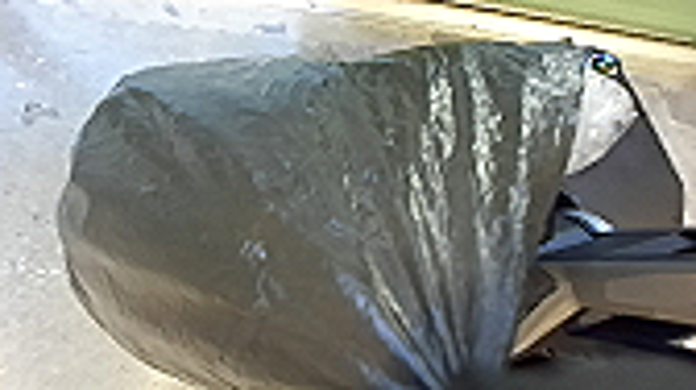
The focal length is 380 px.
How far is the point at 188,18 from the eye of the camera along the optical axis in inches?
29.92

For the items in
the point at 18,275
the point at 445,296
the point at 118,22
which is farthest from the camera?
the point at 118,22

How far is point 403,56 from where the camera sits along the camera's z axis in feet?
0.534

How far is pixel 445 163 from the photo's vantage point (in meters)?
0.135

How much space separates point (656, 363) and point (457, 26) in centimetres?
87.8

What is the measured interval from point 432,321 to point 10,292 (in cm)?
71.5

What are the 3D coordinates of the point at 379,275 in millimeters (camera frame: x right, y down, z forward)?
(10, 26, 121)

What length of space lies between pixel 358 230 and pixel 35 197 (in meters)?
0.723

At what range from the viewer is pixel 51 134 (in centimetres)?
65.9

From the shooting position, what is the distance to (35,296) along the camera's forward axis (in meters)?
0.578

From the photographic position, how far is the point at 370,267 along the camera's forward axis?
12.2cm

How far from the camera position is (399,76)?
15.0 cm

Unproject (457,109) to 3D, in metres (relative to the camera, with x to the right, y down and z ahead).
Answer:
(0.041, -0.032, 0.142)

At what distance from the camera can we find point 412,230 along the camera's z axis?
4.94 inches

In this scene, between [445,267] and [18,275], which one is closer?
[445,267]

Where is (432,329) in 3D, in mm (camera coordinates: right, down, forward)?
(27, 42, 118)

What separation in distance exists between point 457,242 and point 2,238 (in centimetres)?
75.3

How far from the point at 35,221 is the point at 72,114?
0.200 metres

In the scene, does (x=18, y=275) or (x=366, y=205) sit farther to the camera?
(x=18, y=275)

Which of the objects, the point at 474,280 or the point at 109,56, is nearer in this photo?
the point at 474,280

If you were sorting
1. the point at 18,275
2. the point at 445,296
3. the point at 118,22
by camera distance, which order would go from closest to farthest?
the point at 445,296 < the point at 18,275 < the point at 118,22

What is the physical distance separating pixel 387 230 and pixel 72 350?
2.153 feet

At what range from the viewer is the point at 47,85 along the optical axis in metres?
0.678
